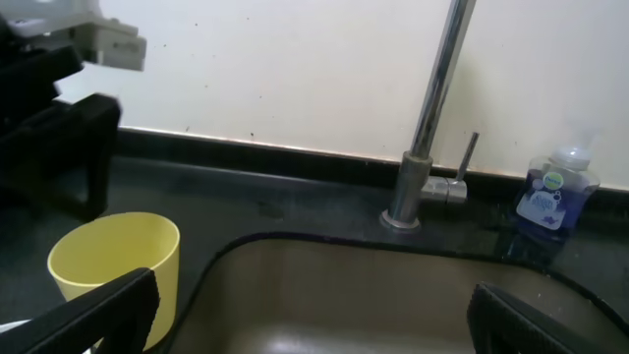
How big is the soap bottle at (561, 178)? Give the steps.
True size: about 13.1 cm
Endpoints: (540, 237), (575, 144)
Apparent size = sqrt((575 - 540)^2 + (237 - 144)^2) = 99 px
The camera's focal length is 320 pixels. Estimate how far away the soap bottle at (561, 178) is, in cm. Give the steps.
Depth = focal length * true size / apparent size = 320 * 13.1 / 99 = 42.3 cm
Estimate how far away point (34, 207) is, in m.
0.381
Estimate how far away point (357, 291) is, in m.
0.421
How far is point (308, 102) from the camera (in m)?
0.477
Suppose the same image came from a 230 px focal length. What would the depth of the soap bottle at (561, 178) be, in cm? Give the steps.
Depth = focal length * true size / apparent size = 230 * 13.1 / 99 = 30.4 cm
